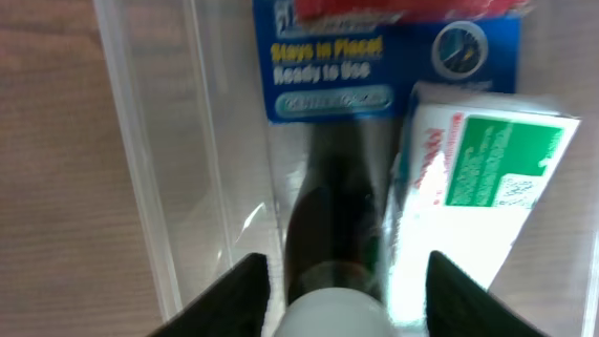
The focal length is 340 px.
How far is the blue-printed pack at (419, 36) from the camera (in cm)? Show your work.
Real size ≈ 10.0 cm
Opposite edges: (257, 41), (519, 33)
Size in pixels = √((519 - 257)² + (41 - 33)²) = 262 px
Depth = focal length · real size / size in pixels = 340 · 10.0 / 262 = 13.0 cm
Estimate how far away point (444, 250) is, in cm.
13.0
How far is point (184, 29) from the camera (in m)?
0.157
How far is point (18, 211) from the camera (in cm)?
17.3
